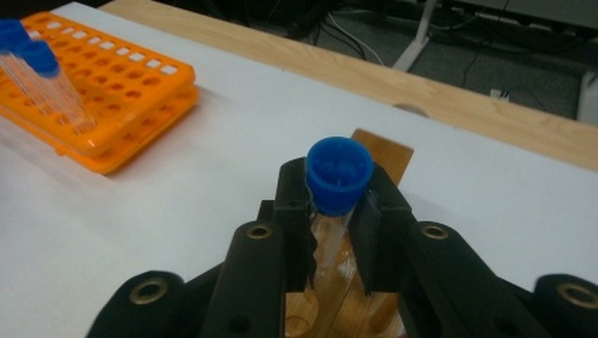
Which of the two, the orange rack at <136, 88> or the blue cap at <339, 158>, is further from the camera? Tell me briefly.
The orange rack lies farther out.
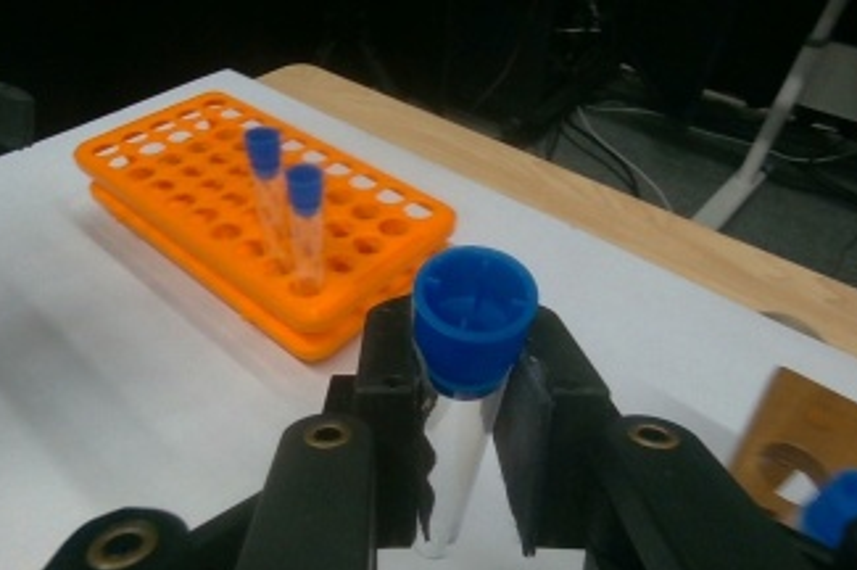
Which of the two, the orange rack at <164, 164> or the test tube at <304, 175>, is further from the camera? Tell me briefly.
The orange rack lies farther out.
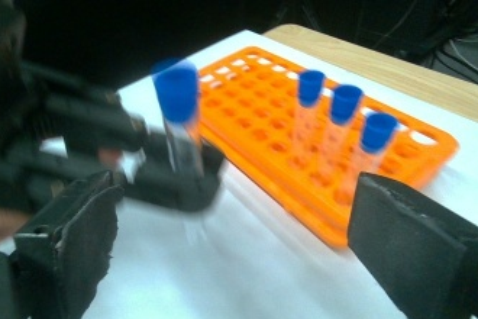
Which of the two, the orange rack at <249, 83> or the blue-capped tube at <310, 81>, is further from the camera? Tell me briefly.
The orange rack lies farther out.
